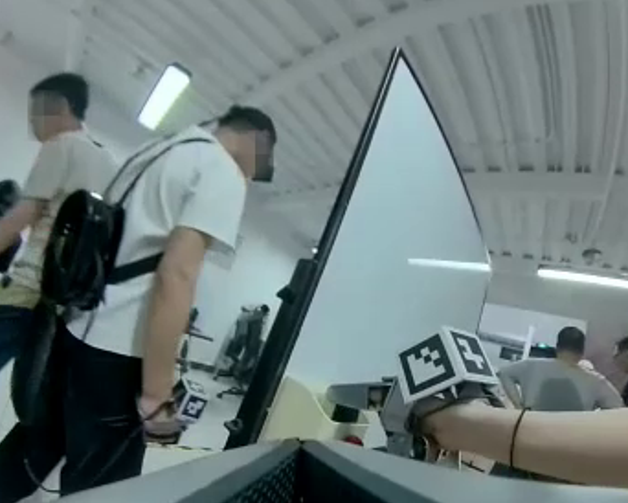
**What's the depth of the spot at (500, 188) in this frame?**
Approximately 91.3 inches.

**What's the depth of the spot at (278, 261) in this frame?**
Approximately 173.1 inches.

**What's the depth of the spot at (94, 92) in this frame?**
Approximately 95.8 inches.

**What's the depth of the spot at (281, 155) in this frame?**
Approximately 135.1 inches.

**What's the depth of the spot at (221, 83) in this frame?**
Approximately 100.2 inches.

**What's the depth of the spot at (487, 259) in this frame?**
Approximately 50.1 inches.

